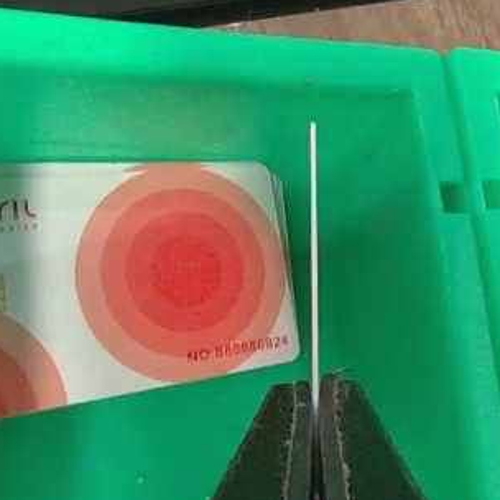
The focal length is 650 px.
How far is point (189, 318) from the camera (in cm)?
16.2
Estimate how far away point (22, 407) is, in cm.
14.3
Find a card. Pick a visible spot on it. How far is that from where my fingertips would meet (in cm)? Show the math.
Where the fingertips would meet: pixel (316, 421), depth ≈ 9.5 cm
Card: pixel (81, 283), depth ≈ 15.4 cm
Forward = object depth - fingertip depth = 15.4 - 9.5 = 5.9 cm
Right of the fingertips ≈ -5.6 cm
Down from the fingertips ≈ -1.1 cm
Distance = √(forward² + right² + down²) = √(5.9² + (-5.6)² + (-1.1)²) = 8.2 cm
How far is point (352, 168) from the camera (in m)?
0.165
